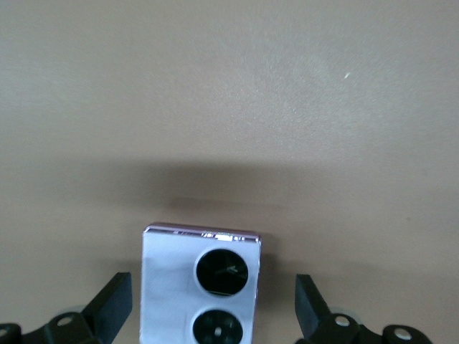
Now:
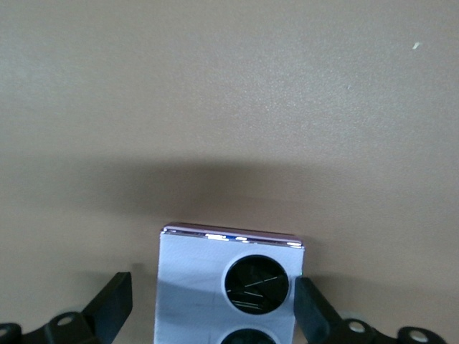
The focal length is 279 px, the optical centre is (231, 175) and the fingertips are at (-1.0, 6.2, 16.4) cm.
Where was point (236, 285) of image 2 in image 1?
[206, 273]
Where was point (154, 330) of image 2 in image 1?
[140, 311]
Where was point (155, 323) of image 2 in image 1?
[142, 305]
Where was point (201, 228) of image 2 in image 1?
[177, 227]
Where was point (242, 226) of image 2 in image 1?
[212, 225]
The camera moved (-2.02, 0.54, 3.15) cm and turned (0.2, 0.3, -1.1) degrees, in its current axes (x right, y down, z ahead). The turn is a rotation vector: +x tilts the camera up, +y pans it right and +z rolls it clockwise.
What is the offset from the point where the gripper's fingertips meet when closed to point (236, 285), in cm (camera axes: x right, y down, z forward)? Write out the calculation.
In image 1: (206, 273)
Lens distortion: small
Corrected for the turn = (206, 273) rotated by (-0.2, -0.3, 1.1) degrees = (203, 274)
Parallax in x = 203 - 236 = -33 px
Pixels from centre = 203 - 231 = -28 px
Depth = (focal length * move right - pixels from centre * move ahead) / parallax = (279 * (-2.02) - (-28) * 3.15) / (-33) = (-563.58 - (-88.2)) / (-33) = -475.38 / (-33) = 14.4 cm
Right of the camera = (x - centre x) * depth / focal length = (236 - 231) * 14.4 / 279 = 0.3 cm
Down from the camera = (y - centre y) * depth / focal length = (285 - 175) * 14.4 / 279 = 5.7 cm
Offset = (right, down, depth) - fingertips = (0.3, 5.7, 14.4) - (-1.0, 6.2, 16.4) = (1.3, -0.5, -2.0) cm
Between the fingers? yes
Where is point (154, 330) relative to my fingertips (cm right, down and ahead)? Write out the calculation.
In image 1: (140, 311)
Lens distortion: small
Corrected for the turn = (140, 311) rotated by (-0.2, -0.3, 1.1) degrees = (136, 311)
Parallax in y = 311 - 330 = -19 px
Pixels from centre = 311 - 175 = 136 px
Depth = (focal length * move down - pixels from centre * move ahead) / parallax = (279 * 0.54 - 136 * 3.15) / (-19) = (150.66 - 428.4) / (-19) = -277.74 / (-19) = 14.6 cm
Right of the camera = (x - centre x) * depth / focal length = (154 - 231) * 14.6 / 279 = -4.0 cm
Down from the camera = (y - centre y) * depth / focal length = (330 - 175) * 14.6 / 279 = 8.1 cm
Offset = (right, down, depth) - fingertips = (-4.0, 8.1, 14.6) - (-1.0, 6.2, 16.4) = (-3.0, 1.9, -1.8) cm
Between the fingers? maybe
